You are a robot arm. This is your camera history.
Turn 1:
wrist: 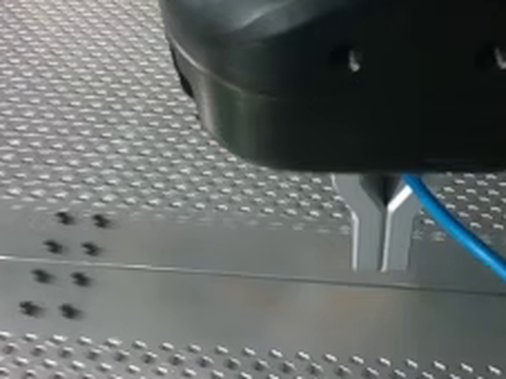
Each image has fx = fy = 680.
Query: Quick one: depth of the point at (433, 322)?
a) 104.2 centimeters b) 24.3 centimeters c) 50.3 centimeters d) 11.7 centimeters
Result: c
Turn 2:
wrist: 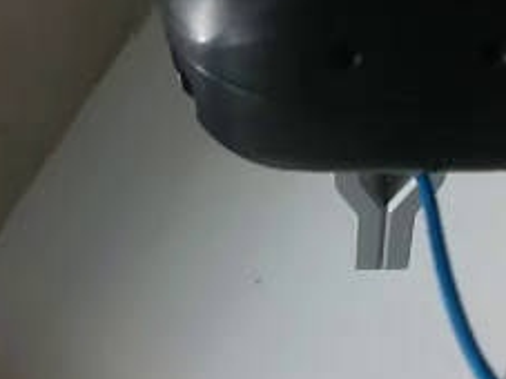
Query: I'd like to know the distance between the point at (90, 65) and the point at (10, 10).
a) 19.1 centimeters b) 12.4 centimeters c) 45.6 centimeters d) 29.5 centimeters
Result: d
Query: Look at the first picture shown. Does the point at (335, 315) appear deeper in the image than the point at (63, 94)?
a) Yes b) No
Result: b
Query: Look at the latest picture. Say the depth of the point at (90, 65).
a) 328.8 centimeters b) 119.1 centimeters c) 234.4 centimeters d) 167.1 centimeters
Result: c
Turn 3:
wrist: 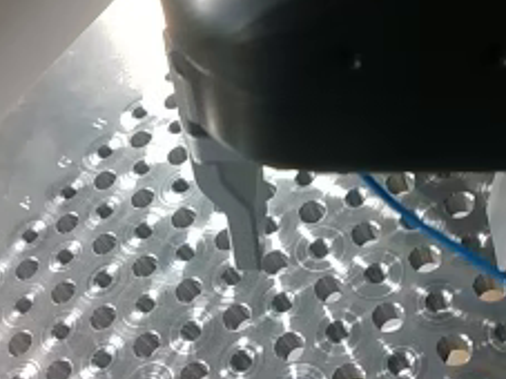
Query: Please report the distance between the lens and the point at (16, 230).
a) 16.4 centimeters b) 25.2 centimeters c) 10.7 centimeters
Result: b
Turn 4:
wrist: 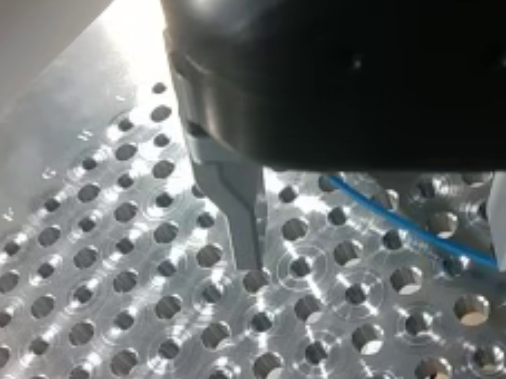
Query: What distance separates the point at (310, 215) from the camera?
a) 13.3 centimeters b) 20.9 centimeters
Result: b
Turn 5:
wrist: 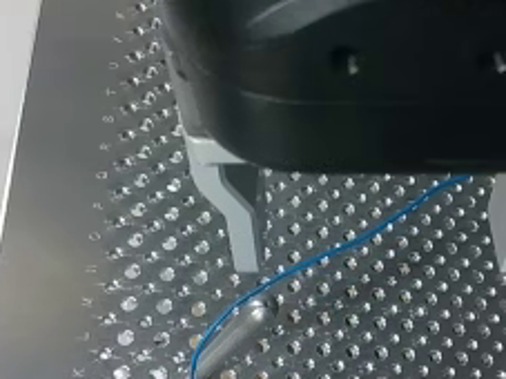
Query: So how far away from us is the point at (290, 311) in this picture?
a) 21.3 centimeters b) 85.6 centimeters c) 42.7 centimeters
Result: c
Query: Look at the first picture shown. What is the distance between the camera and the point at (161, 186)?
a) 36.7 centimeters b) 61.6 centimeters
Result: b
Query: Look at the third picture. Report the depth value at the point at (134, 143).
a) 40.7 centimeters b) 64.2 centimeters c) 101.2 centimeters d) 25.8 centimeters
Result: d
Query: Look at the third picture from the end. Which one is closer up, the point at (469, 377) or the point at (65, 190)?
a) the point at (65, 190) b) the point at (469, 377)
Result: b
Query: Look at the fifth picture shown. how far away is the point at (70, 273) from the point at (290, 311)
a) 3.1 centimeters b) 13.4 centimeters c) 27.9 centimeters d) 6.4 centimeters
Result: b
